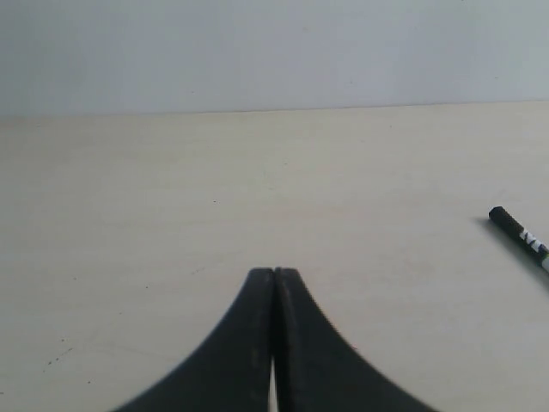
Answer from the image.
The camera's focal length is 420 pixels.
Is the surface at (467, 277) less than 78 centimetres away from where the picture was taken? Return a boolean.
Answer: True
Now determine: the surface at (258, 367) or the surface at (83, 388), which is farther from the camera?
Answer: The surface at (83, 388)
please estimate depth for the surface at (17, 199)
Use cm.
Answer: About 46.4 centimetres
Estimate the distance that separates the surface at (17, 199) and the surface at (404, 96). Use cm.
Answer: About 57.2 centimetres
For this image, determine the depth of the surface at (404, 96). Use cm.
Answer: About 69.5 centimetres
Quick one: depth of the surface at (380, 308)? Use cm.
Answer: About 34.8 centimetres
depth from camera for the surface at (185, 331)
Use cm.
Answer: About 32.8 centimetres
